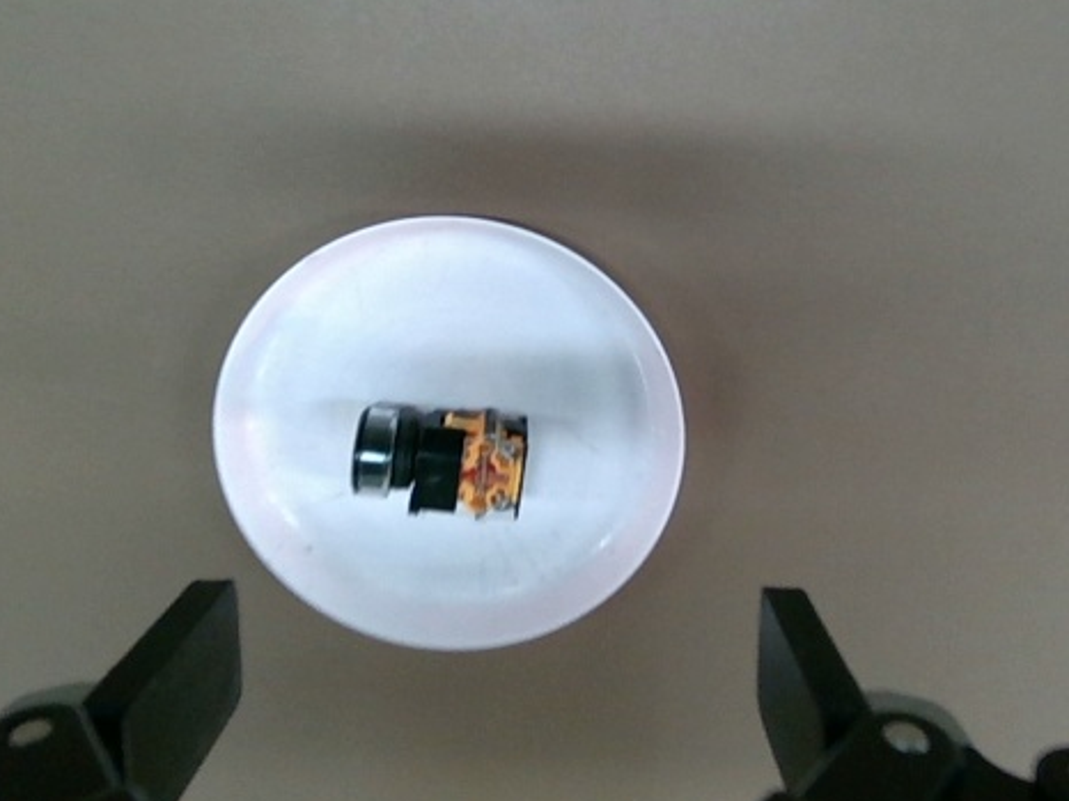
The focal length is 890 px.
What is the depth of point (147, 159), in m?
0.34
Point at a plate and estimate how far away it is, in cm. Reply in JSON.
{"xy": [418, 310], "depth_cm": 35.2}
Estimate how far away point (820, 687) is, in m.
0.12
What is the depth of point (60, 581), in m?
0.39
